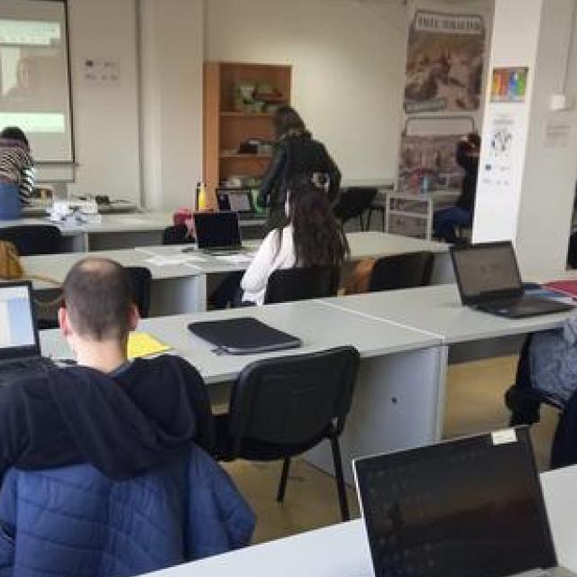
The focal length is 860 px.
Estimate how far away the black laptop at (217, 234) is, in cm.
472.3
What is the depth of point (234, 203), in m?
5.75
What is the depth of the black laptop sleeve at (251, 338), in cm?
279.3
